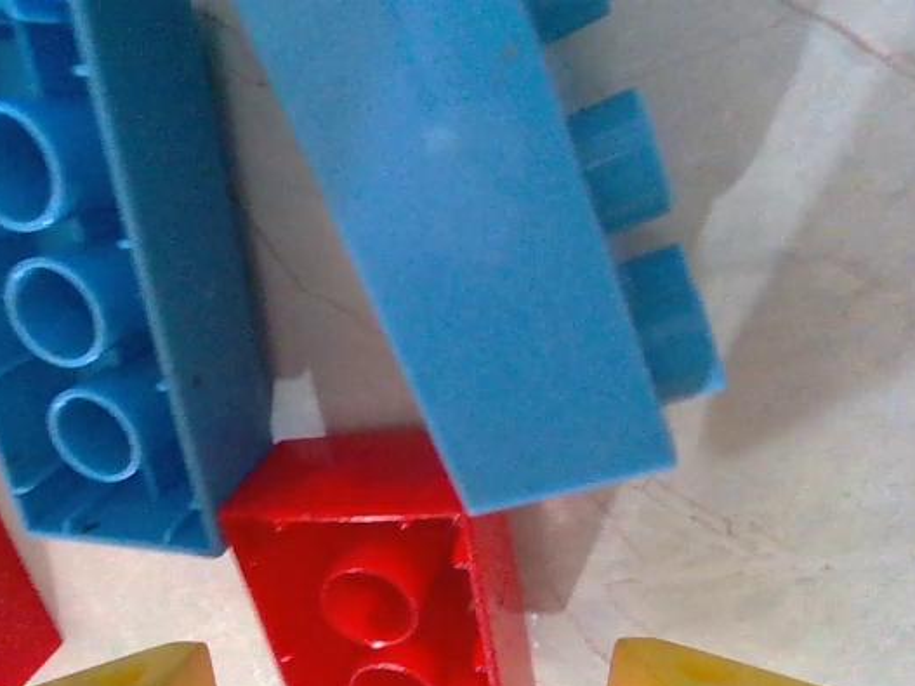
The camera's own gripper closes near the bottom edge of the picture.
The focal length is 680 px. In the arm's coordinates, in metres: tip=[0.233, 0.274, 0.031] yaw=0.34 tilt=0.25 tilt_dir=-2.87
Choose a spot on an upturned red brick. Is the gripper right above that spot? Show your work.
Upturned red brick: at (389, 608)
Spot straight below the gripper: (409, 676)
Offset right in the image ≈ -0.004 m
Offset up in the image ≈ 0.010 m
Image right, in the arm's axes = (cos(yaw), sin(yaw)) = (cos(0.34), sin(0.34)) = (0.943, 0.333)
Image up, in the arm's axes = (-sin(yaw), cos(yaw)) = (-0.333, 0.943)
Move = offset right × image right + offset up × image up = -0.004 × (0.943, 0.333) + 0.010 × (-0.333, 0.943) = (-0.007, 0.008) m
Goal = tip + move = (0.233, 0.274) + (-0.007, 0.008) = (0.226, 0.282) m
Distance to move = √((-0.007)² + 0.008²) = 0.011 m
Lined up (within 0.02 m)? 0.011 < 0.02, so yes
